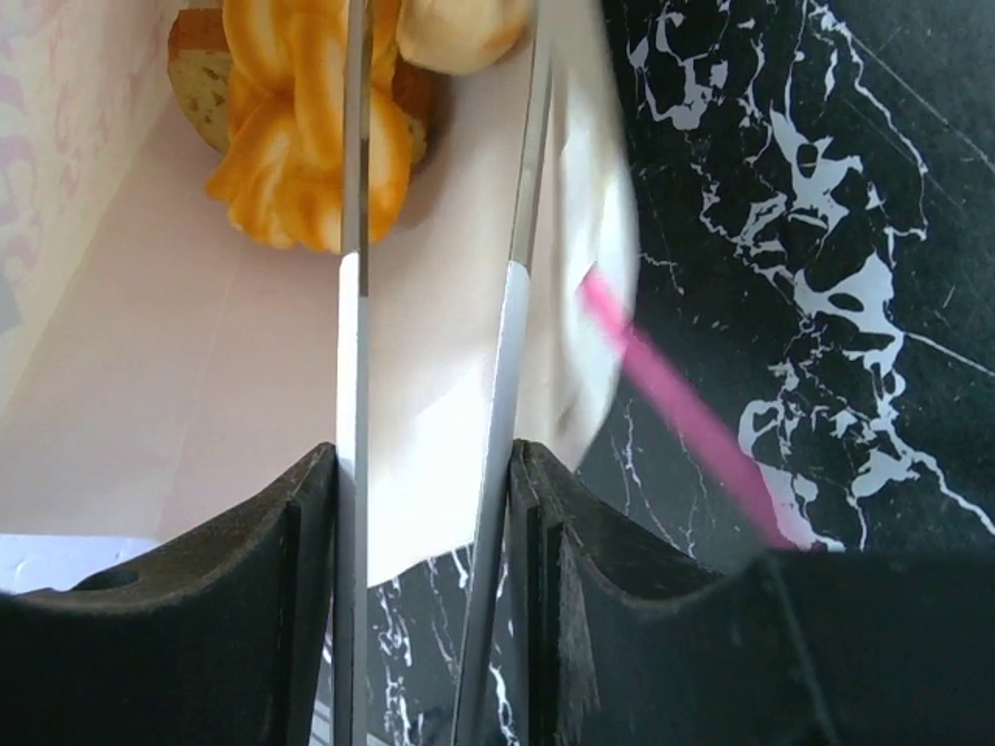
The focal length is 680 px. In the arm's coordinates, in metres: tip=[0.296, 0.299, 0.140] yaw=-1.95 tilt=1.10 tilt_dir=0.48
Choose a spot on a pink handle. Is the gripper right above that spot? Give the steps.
Pink handle: at (701, 431)
Going straight down, the gripper lands at: (752, 377)
Gap right in the picture ~ -0.017 m
Gap up in the picture ~ -0.023 m
Picture right, in the arm's axes = (cos(yaw), sin(yaw)) = (cos(-1.95), sin(-1.95)) = (-0.370, -0.929)
Picture up, in the arm's axes = (-sin(yaw), cos(yaw)) = (0.929, -0.370)
Move = gap right * picture right + gap up * picture up = -0.017 * (-0.370, -0.929) + (-0.023) * (0.929, -0.370) = (-0.015, 0.024) m
Goal = tip + move = (0.296, 0.299) + (-0.015, 0.024) = (0.281, 0.323) m
Distance to move = sqrt((-0.015)**2 + 0.024**2) = 0.028 m
Lined up (within 0.02 m)? 0.028 >= 0.02, so no
